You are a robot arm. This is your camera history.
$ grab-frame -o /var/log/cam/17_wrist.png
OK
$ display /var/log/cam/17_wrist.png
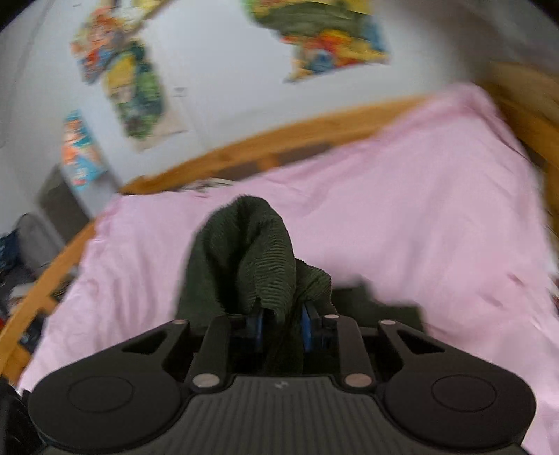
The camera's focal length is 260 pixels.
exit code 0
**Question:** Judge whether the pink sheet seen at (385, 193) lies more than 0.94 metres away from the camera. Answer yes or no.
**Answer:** no

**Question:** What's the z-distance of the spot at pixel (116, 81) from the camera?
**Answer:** 0.619 metres

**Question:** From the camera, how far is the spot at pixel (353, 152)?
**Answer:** 0.504 metres

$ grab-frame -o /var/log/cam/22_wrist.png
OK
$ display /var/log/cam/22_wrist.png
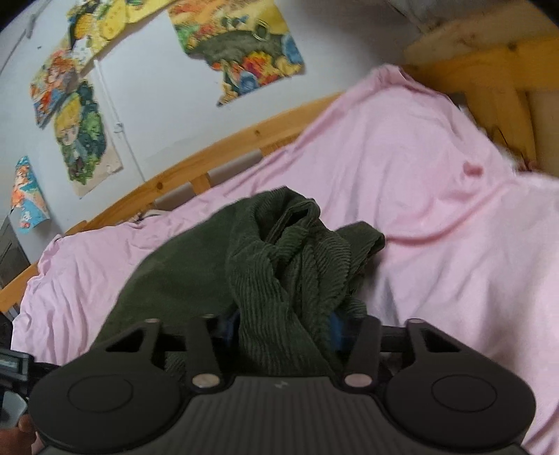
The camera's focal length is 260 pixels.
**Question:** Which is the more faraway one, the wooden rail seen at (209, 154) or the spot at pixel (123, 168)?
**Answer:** the spot at pixel (123, 168)

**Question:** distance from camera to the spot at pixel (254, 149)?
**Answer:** 0.557 metres

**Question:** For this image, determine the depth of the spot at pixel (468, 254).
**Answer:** 0.150 metres

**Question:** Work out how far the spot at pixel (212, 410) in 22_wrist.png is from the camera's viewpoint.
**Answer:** 0.045 metres

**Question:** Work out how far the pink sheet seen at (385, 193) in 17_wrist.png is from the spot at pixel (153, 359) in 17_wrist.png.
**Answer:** 0.409 metres

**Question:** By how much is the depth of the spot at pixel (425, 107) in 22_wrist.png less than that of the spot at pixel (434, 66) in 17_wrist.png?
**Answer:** 0.097 metres

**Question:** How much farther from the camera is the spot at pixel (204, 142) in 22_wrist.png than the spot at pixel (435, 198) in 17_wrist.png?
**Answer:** 0.320 metres

